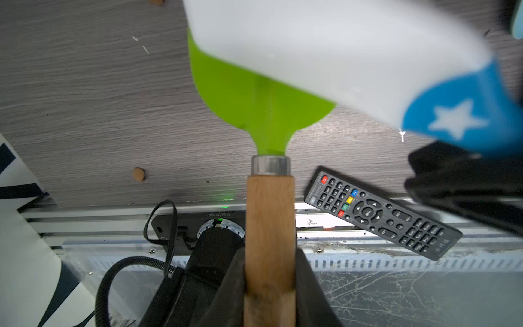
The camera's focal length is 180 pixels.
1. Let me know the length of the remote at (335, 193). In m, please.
Roughly 0.176 meters.
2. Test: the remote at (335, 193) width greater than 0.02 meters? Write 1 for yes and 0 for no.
1
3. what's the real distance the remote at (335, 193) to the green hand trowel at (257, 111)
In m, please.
Roughly 0.154 meters.
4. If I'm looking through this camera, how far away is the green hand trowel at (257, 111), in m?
Roughly 0.081 meters.
